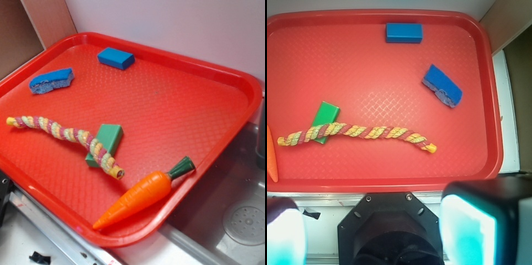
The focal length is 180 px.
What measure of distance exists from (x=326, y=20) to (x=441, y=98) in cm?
23.2

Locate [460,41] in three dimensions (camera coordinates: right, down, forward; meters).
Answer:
(0.108, -0.160, 0.327)

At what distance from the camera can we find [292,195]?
0.252m

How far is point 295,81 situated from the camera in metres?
0.273

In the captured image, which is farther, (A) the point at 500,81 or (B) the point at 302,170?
(A) the point at 500,81

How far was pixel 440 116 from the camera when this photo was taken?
306mm

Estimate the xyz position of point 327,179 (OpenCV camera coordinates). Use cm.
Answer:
(-10.9, 7.2, 26.4)

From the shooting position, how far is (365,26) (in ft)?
0.990

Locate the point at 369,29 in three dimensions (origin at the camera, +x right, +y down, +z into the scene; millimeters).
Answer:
(-50, -176, 302)

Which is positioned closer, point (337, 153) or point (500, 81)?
point (337, 153)

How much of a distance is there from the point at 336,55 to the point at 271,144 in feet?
0.578

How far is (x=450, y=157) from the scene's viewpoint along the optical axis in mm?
302

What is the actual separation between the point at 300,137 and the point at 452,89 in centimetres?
24.0

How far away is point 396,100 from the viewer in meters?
0.297

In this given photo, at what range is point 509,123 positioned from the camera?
33.2cm

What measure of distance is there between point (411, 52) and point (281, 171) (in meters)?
0.285

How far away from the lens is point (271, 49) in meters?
0.272

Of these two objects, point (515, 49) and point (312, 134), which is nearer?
point (312, 134)

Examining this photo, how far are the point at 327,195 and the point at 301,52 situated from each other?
236 millimetres

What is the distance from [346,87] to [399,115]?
97mm

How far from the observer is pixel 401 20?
0.309 m
